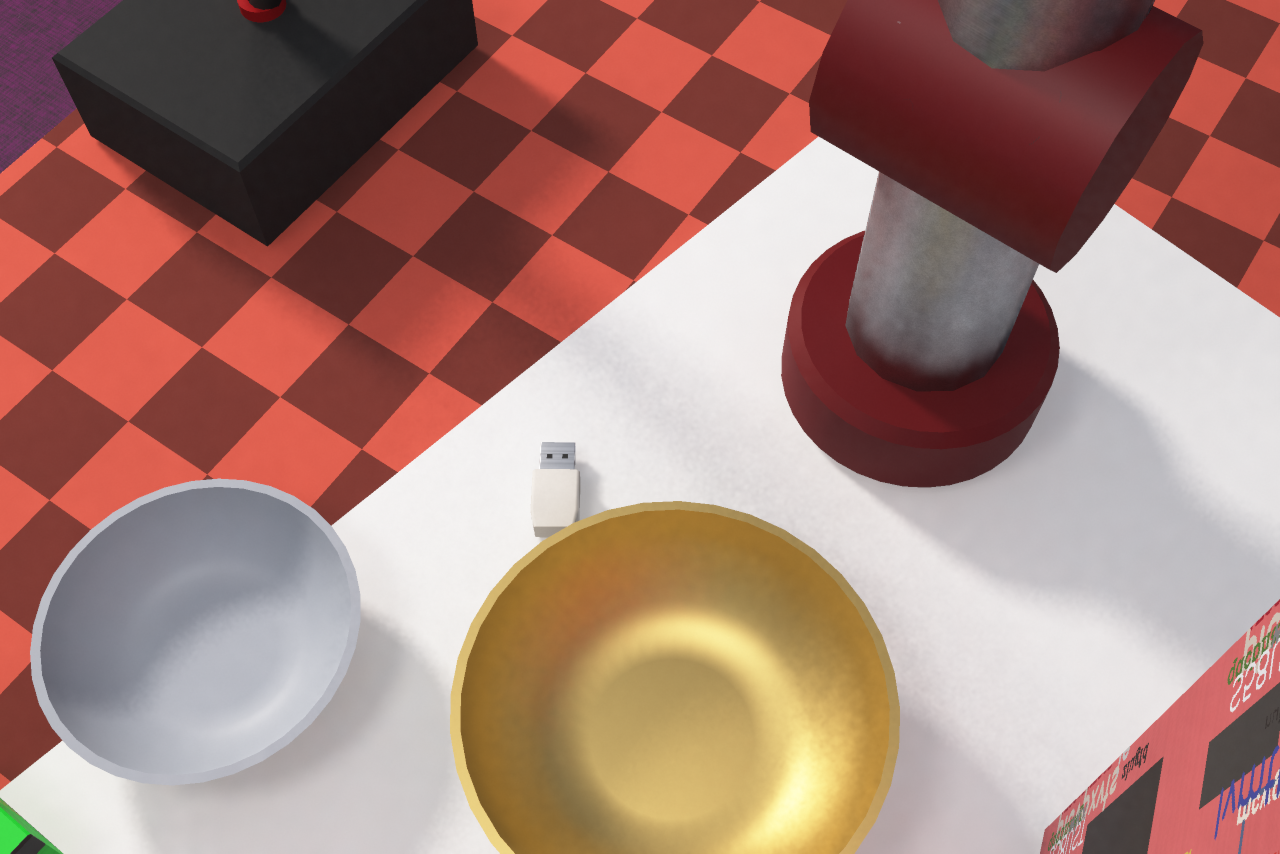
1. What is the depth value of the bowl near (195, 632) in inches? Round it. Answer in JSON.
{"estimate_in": 18}
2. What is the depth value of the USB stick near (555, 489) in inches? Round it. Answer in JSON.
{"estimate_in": 18}
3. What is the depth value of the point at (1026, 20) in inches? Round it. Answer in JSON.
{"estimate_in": 13}
